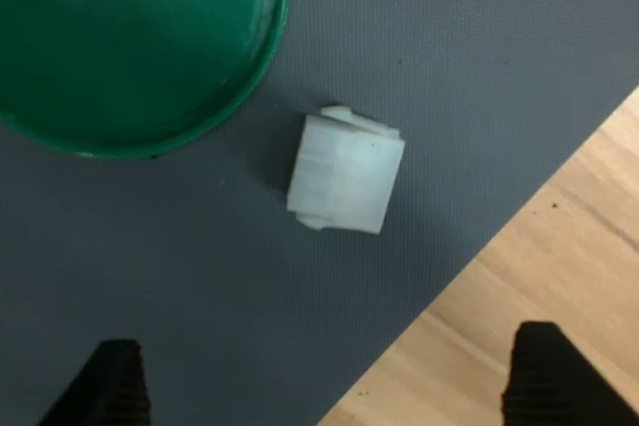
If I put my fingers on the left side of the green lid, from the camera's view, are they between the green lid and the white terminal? No.
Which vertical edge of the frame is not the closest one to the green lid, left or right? Right.
